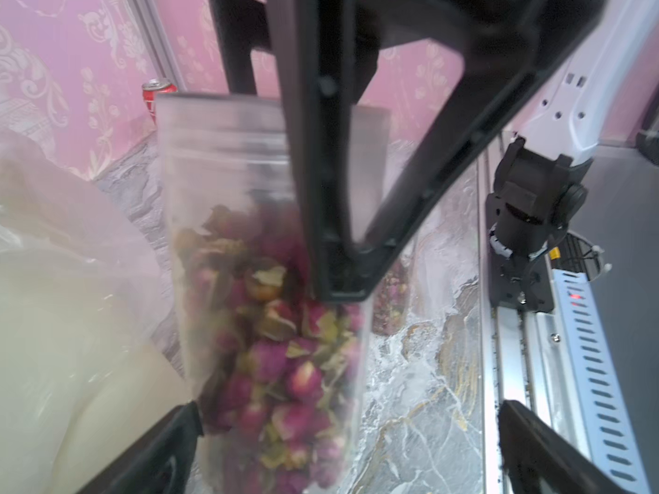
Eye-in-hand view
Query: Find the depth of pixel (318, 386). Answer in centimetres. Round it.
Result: Somewhere near 9 centimetres.
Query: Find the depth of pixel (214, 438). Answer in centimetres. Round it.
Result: Somewhere near 10 centimetres.
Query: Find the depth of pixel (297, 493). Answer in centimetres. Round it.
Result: Somewhere near 10 centimetres.
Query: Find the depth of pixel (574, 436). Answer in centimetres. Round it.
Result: Somewhere near 28 centimetres.
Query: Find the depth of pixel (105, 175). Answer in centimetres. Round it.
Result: Somewhere near 64 centimetres.
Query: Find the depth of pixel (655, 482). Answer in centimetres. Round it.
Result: Somewhere near 25 centimetres.
